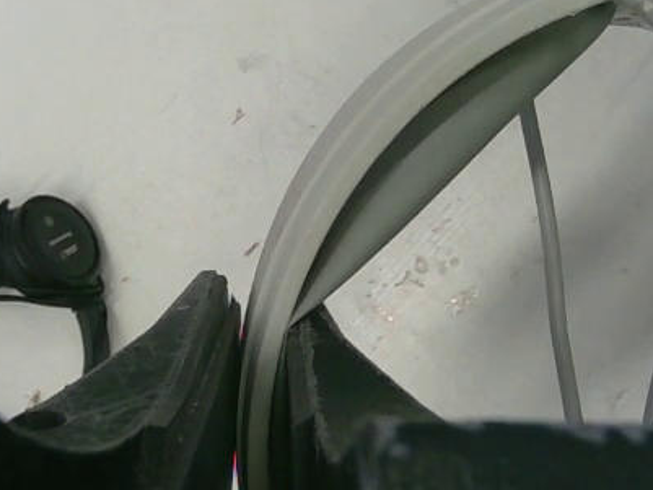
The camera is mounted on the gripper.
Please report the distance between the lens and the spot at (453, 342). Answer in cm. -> I'd estimate 43.4 centimeters.
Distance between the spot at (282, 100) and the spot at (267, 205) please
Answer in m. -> Just about 0.073 meters.
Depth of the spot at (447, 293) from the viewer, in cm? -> Roughly 43.8 centimeters.
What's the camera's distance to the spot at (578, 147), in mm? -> Depth: 424 millimeters.
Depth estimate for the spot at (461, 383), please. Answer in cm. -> Close to 43.1 centimeters.
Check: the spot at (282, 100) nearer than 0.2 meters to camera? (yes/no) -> No
